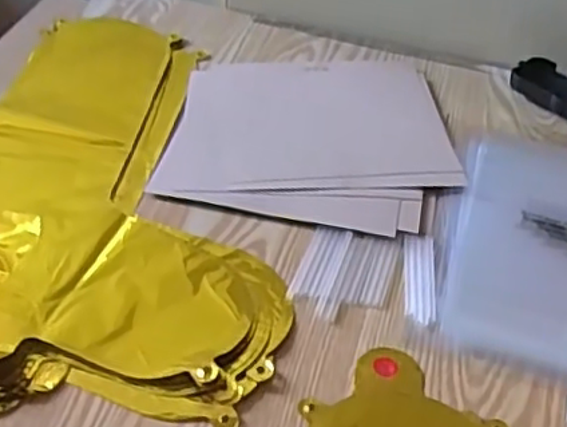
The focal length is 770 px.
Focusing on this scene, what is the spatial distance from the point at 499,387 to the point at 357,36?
42.6 centimetres

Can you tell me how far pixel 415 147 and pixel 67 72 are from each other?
0.327 metres

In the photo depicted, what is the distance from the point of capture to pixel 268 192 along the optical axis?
1.997 ft

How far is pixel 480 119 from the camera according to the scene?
69.2 centimetres

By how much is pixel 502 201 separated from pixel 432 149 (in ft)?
0.268

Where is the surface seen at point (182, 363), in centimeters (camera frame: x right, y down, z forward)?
(-6.1, 9.0, 46.8)

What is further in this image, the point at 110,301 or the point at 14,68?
the point at 14,68

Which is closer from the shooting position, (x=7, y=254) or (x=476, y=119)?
(x=7, y=254)

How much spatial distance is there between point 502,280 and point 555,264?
0.157 feet

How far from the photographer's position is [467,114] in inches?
27.46

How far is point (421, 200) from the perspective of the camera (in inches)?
23.72

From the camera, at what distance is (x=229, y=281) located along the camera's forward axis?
1.741 ft

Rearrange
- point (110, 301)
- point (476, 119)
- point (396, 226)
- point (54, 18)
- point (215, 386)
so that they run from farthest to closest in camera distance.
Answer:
point (54, 18) > point (476, 119) > point (396, 226) > point (110, 301) > point (215, 386)

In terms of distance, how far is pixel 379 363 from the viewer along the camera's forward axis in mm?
487

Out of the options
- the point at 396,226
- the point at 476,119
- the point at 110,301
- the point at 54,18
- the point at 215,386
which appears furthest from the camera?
the point at 54,18

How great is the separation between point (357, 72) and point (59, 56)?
0.285 m

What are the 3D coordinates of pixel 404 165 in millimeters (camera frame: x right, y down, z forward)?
(101, -40, 638)

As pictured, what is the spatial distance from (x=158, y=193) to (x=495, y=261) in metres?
0.260

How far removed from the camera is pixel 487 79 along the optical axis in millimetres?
747

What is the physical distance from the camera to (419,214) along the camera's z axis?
0.590m

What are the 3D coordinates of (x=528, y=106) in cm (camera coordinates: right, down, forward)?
(23.5, -10.2, 72.4)

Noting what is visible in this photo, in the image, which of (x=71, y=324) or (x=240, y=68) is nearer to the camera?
(x=71, y=324)

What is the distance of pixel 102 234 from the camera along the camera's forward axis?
0.558 m
